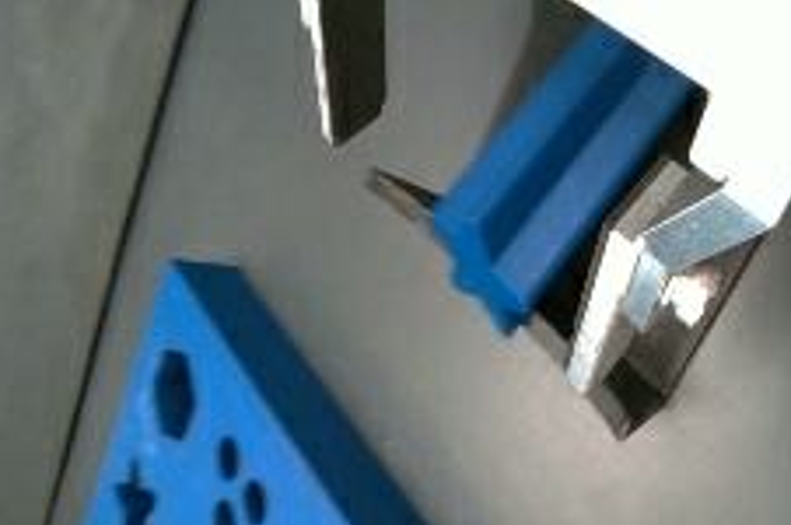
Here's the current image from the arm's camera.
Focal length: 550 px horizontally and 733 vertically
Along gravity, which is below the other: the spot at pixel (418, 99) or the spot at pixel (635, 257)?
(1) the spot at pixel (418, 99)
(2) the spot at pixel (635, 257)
(1) the spot at pixel (418, 99)
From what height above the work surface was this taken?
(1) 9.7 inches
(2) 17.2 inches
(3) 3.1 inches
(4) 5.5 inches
(1) 9.7 inches
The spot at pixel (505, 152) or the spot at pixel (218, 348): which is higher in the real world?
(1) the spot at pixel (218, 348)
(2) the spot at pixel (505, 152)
(2) the spot at pixel (505, 152)
